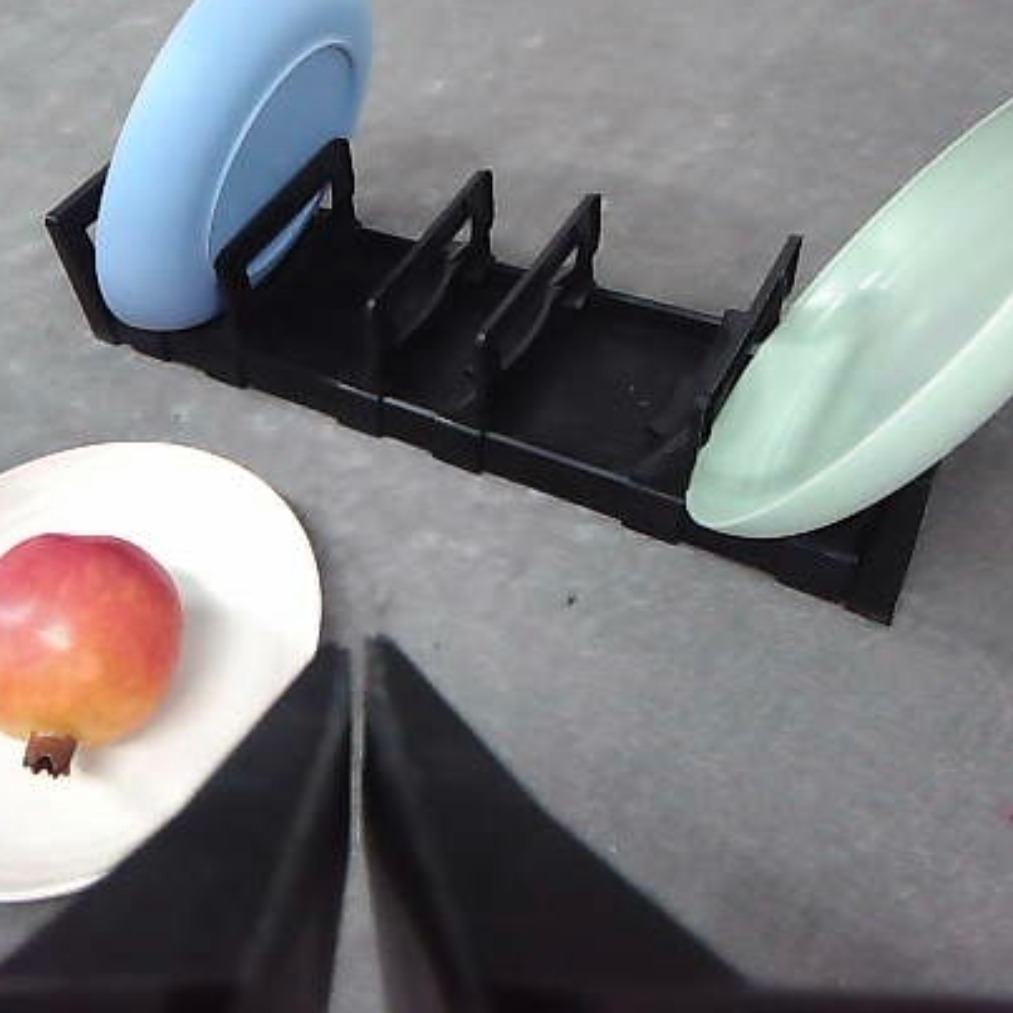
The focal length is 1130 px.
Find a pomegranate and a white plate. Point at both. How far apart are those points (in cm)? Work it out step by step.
Pomegranate: pixel (74, 644), depth ~ 38.7 cm
White plate: pixel (207, 536), depth ~ 48.6 cm
Difference across the image ~ 4.1 cm
Depth difference = 48.6 - 38.7 = 9.9 cm
Straight-line distance = sqrt(difference across the image**2 + depth difference**2) = sqrt(4.1**2 + 9.9**2) = 10.7 cm
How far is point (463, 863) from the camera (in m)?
0.08
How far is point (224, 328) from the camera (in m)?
0.54
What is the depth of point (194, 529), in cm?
49.0
